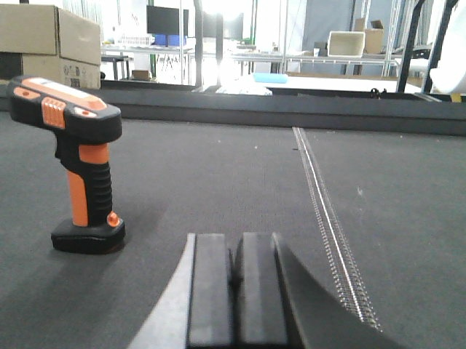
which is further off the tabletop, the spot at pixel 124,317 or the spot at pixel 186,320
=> The spot at pixel 186,320.
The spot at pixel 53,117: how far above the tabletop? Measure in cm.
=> 15.6 centimetres.
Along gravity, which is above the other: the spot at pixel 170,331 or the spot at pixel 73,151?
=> The spot at pixel 170,331.
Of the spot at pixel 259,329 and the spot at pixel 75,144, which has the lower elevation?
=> The spot at pixel 75,144.
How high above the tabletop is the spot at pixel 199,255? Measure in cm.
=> 17.7 centimetres.
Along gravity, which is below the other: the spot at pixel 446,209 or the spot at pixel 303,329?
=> The spot at pixel 446,209.
